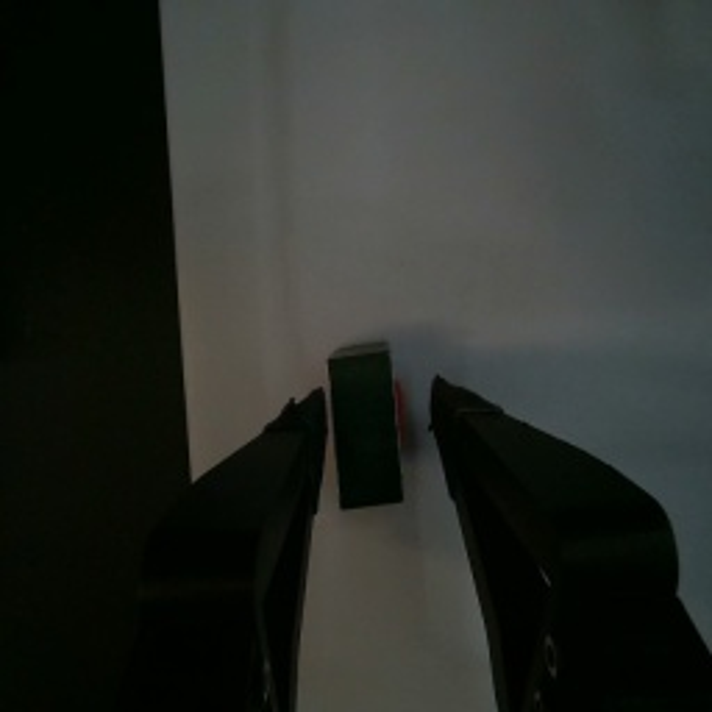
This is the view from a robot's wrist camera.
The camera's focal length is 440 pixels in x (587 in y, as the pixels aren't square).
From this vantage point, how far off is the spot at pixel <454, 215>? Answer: It's 0.147 metres away.
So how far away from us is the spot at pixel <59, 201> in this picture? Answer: I'd estimate 0.153 metres.
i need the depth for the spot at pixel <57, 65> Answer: Estimated at 0.150 metres.
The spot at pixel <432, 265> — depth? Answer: 0.148 metres, roughly.
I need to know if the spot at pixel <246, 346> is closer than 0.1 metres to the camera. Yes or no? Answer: no
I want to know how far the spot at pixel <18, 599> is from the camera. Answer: It's roughly 0.164 metres from the lens.
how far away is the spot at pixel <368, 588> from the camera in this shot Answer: Looks like 0.157 metres.
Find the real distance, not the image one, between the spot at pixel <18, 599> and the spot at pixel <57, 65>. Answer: Around 0.148 metres.
